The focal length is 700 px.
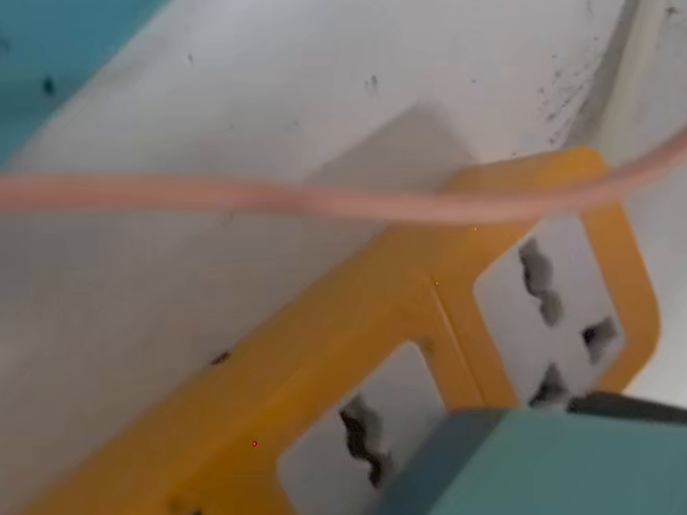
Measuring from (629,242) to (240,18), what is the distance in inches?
3.67

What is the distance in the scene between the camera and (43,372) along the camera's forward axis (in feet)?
0.382

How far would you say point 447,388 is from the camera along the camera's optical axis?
129mm

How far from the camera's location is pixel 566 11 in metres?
0.206

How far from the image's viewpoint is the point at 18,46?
89 mm

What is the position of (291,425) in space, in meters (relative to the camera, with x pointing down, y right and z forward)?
(0.025, -0.009, 0.110)

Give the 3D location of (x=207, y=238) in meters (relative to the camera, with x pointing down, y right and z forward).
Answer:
(-0.003, -0.027, 0.136)

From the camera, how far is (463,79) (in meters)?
0.180

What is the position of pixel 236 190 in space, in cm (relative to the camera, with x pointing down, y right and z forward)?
(-1.2, -2.2, 13.8)

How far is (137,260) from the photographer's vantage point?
128 mm

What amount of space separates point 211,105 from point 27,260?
0.046 m

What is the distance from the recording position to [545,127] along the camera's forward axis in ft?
0.650

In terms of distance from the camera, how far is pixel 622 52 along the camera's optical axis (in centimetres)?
22.0

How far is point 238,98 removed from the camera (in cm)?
14.2

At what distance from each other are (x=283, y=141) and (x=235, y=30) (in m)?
0.023
